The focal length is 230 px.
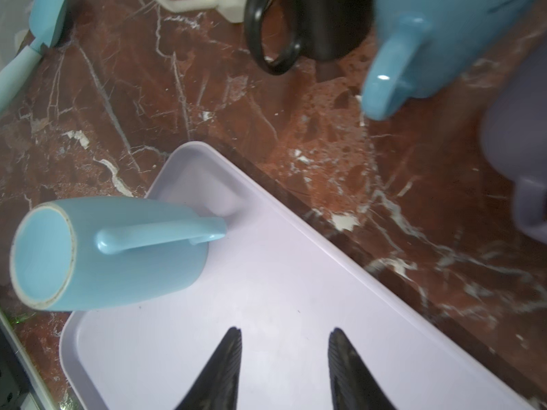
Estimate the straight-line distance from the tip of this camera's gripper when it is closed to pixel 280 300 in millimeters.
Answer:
105

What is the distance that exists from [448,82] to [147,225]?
0.226 metres

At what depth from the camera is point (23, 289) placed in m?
0.142

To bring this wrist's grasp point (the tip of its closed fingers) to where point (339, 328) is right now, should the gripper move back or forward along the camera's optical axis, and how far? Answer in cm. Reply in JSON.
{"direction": "forward", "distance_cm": 8.4}

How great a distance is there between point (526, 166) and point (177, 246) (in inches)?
9.28

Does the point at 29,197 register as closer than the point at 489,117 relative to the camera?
No

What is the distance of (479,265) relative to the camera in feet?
0.513

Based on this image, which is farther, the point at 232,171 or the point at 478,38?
the point at 232,171

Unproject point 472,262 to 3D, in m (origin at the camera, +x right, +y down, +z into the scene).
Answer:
(0.141, 0.038, 0.158)

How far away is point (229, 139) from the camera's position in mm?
234

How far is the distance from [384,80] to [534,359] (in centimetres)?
19.0

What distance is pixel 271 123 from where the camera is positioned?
0.725ft

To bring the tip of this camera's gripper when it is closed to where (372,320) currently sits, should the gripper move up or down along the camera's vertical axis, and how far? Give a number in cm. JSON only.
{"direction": "down", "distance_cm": 3.1}

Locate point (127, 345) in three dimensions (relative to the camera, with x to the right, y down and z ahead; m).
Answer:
(-0.148, 0.134, 0.240)

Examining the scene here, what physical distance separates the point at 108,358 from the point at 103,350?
1.1 centimetres

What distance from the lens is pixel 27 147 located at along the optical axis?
340 mm

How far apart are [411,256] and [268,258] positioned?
114 millimetres

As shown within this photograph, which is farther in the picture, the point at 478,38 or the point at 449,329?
the point at 449,329

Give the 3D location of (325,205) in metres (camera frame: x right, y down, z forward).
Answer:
(0.044, 0.001, 0.195)

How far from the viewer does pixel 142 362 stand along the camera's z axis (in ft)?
0.762

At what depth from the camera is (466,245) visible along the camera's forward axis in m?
0.160

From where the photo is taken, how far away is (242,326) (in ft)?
0.669

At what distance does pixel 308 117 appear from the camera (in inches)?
8.26

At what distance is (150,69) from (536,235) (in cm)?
36.5

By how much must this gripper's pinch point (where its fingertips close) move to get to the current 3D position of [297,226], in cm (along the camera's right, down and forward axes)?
(1.8, -3.4, 10.3)

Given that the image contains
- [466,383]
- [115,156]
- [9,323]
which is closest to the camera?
[466,383]

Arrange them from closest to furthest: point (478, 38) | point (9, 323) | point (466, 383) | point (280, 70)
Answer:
1. point (478, 38)
2. point (466, 383)
3. point (280, 70)
4. point (9, 323)
